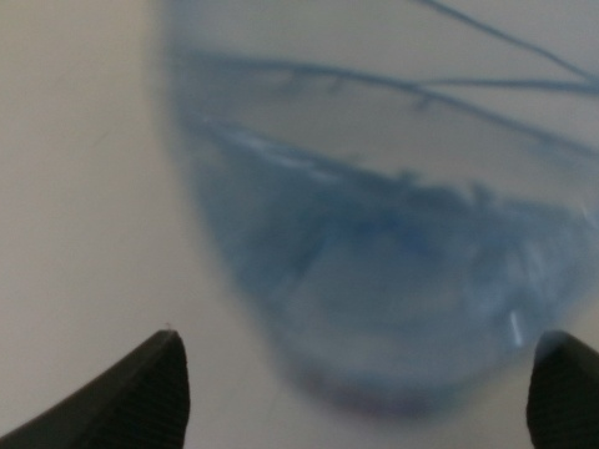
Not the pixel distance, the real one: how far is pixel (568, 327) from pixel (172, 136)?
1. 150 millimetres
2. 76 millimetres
1
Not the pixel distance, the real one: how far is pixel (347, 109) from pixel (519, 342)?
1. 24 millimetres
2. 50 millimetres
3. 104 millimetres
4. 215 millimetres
3
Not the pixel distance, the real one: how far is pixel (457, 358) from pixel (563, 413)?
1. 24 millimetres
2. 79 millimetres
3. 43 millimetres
2
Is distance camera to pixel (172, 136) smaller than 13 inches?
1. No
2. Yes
2
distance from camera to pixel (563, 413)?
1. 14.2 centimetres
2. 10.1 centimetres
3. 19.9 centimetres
2
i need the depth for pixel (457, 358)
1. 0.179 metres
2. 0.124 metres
1
